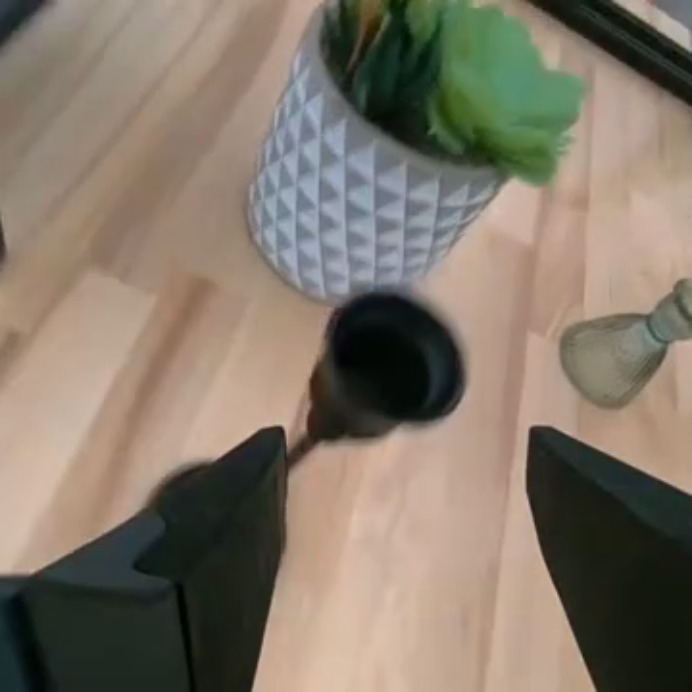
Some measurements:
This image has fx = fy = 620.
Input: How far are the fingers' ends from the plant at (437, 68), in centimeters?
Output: 21.4
